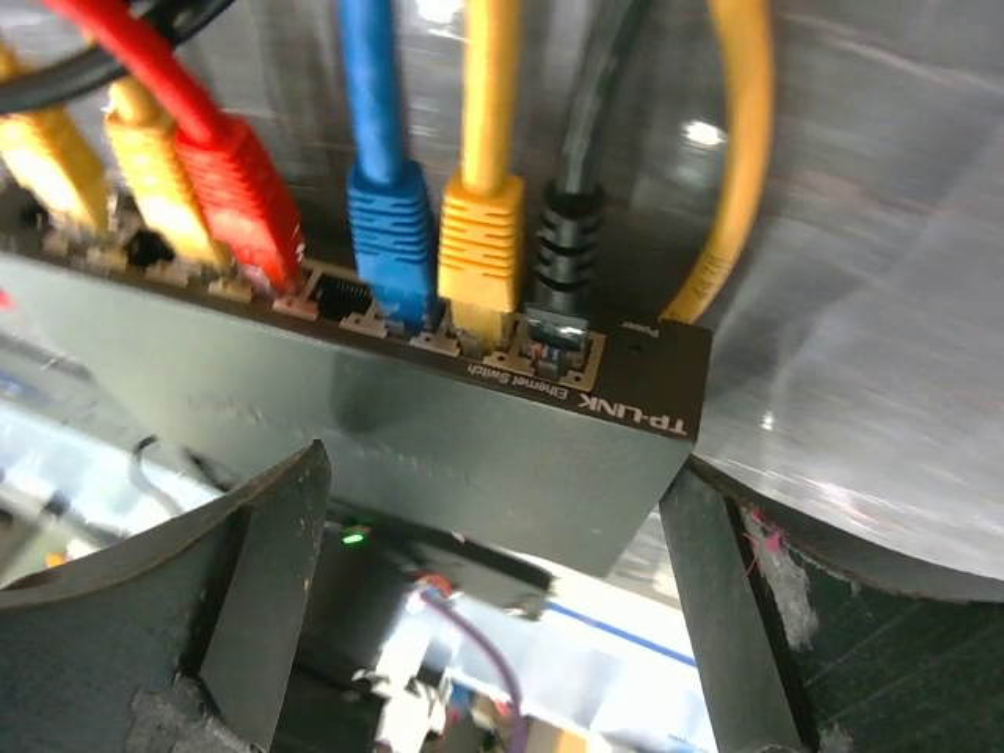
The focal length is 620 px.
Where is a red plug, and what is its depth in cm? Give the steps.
Position in the image: (253, 215)
Edges: (216, 138), (286, 292)
Apparent size = sqrt((286 - 216)^2 + (292 - 138)^2) = 169 px
Actual size: about 3.1 cm
Depth = focal length * actual size / apparent size = 620 * 3.1 / 169 = 11.4 cm
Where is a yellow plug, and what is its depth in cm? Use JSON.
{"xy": [482, 196], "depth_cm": 9.0}
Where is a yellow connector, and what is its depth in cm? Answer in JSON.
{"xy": [50, 160], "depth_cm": 10.8}
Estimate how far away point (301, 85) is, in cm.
11.6
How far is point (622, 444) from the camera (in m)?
0.112
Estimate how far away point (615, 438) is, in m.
0.111
